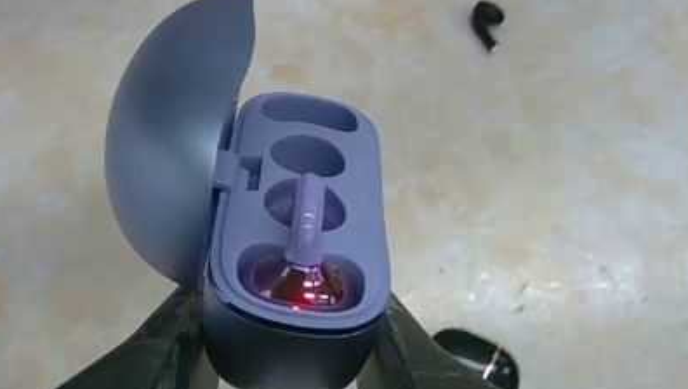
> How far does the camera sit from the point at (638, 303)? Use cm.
36.0 centimetres.
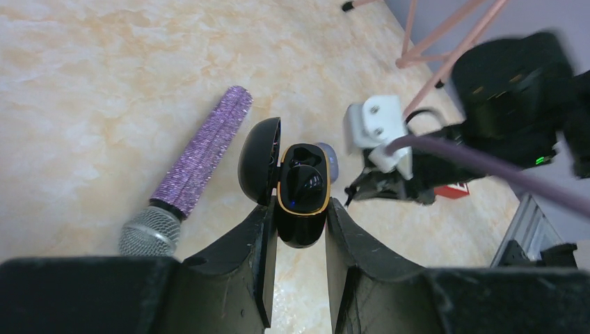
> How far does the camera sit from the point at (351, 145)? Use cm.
24.7 centimetres.
